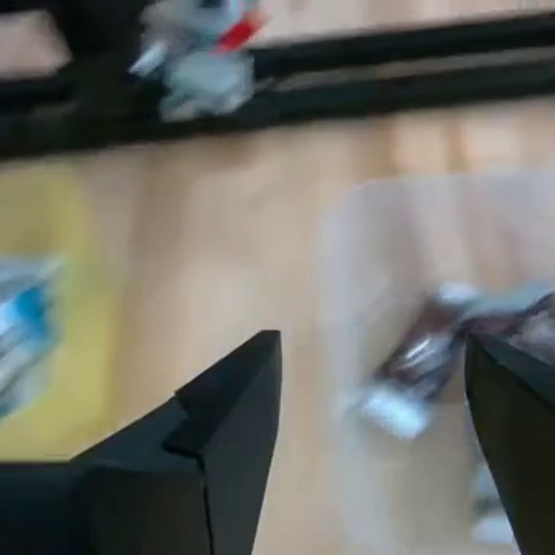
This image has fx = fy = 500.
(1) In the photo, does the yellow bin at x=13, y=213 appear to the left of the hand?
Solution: yes
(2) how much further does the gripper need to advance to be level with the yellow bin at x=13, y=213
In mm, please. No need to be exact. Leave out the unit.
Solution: 178
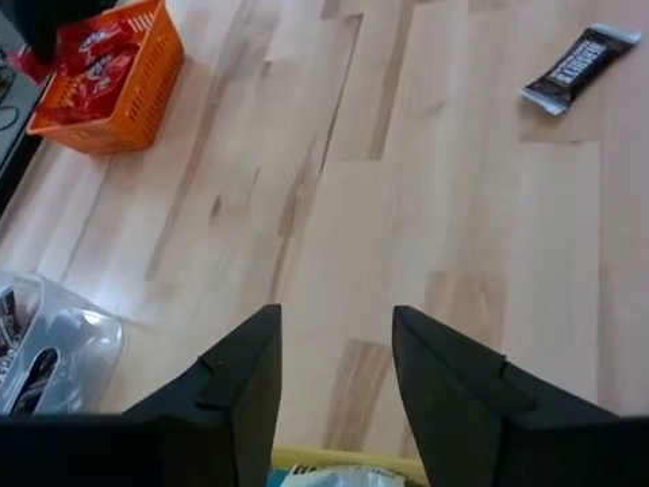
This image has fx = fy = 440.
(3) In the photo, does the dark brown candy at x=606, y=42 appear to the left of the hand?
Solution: no
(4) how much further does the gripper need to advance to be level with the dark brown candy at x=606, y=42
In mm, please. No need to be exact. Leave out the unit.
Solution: 212
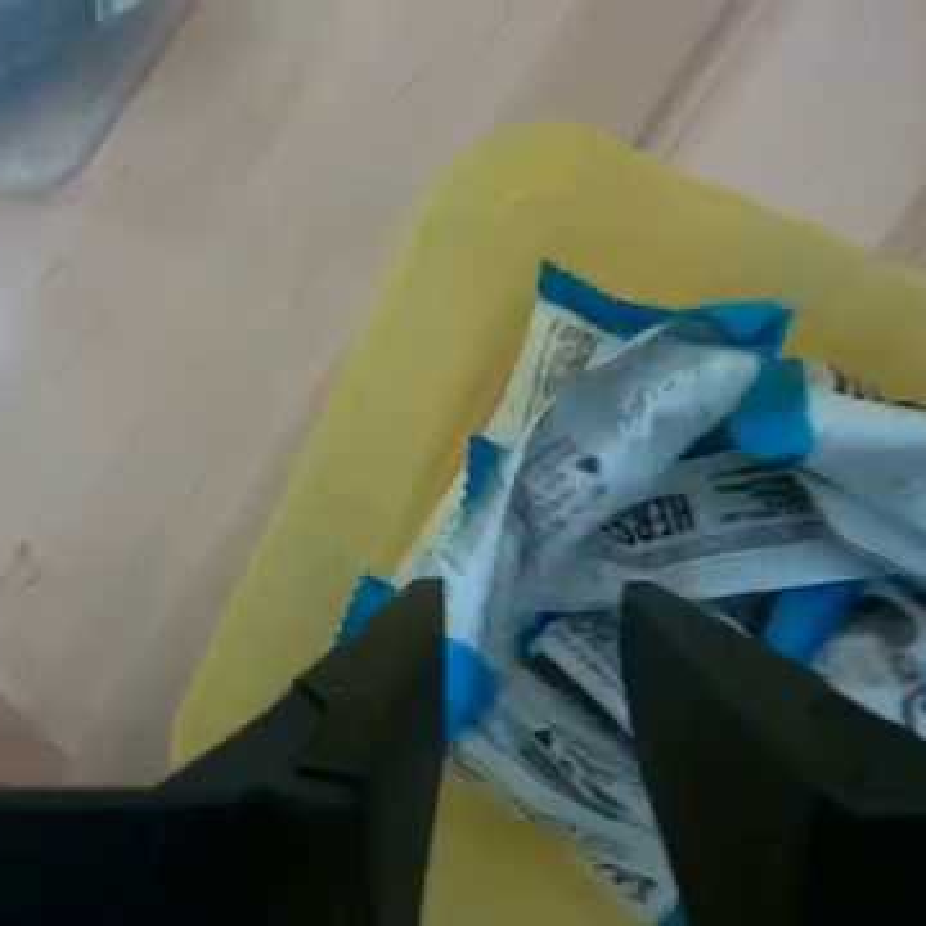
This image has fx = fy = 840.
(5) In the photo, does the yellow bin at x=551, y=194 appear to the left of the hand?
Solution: no
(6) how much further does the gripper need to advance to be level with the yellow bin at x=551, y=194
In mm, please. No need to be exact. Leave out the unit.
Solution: 105
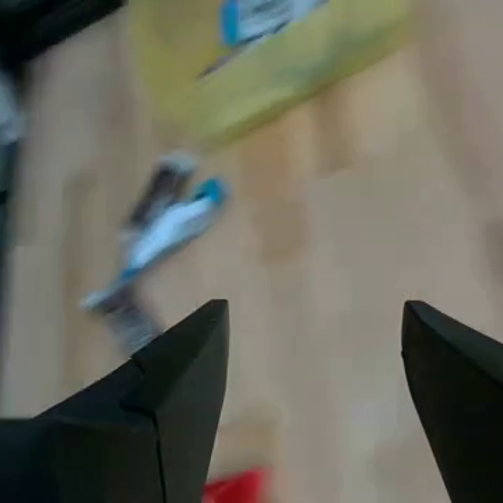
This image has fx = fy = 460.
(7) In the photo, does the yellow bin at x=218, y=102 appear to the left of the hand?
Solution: yes
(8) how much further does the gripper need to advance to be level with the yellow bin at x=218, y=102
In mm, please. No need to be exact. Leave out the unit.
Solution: 247
